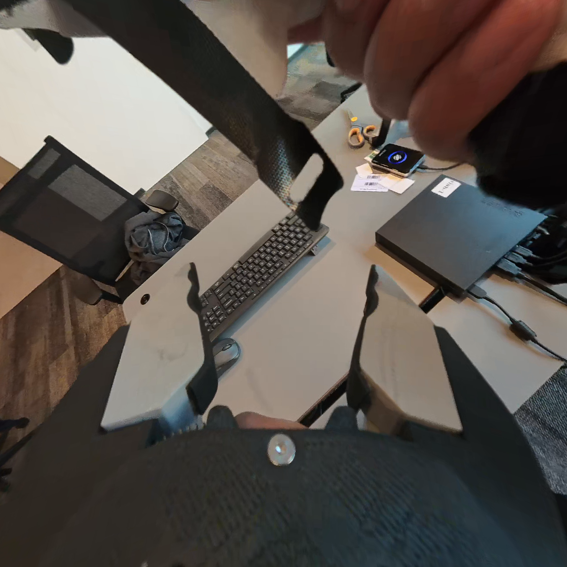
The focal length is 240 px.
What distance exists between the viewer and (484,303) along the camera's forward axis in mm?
386

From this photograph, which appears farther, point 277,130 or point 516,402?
point 516,402

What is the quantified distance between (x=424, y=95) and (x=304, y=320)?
44.4cm

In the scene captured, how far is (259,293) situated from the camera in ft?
1.683

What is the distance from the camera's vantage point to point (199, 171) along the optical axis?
2.425 m

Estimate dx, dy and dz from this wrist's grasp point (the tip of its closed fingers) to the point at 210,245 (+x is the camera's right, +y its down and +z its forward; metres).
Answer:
(-0.212, -0.095, 0.536)

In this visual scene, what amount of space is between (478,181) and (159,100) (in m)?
3.016

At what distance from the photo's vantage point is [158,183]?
104.19 inches

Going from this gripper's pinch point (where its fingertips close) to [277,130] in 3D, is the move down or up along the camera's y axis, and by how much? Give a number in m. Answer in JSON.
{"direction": "up", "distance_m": 0.032}

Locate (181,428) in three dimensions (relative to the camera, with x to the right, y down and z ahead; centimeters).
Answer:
(-2.9, 4.0, 6.6)

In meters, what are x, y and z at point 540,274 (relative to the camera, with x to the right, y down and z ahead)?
(0.396, -0.014, 0.366)

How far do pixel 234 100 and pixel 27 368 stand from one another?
3021 mm

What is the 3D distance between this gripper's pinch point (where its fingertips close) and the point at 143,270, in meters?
1.233

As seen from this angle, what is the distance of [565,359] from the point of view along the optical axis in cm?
32.0

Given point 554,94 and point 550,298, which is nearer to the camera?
point 554,94

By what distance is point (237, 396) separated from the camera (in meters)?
0.468

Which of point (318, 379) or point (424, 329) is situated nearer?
point (424, 329)

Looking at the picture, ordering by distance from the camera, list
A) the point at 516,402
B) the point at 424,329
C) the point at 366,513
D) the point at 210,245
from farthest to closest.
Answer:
the point at 210,245
the point at 516,402
the point at 424,329
the point at 366,513

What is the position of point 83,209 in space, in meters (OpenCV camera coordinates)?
(-0.950, -0.353, 1.131)

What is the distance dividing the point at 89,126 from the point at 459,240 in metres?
2.925

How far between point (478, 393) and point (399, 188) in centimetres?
57.5

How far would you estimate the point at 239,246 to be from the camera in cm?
64.3

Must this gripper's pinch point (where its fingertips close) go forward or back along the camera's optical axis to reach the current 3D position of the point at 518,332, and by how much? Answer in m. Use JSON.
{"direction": "forward", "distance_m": 0.197}

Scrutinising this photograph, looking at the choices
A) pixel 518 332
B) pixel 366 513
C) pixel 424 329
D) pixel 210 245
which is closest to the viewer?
pixel 366 513

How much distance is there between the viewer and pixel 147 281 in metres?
0.721

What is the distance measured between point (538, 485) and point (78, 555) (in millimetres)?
85

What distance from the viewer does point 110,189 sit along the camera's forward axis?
3.859 feet
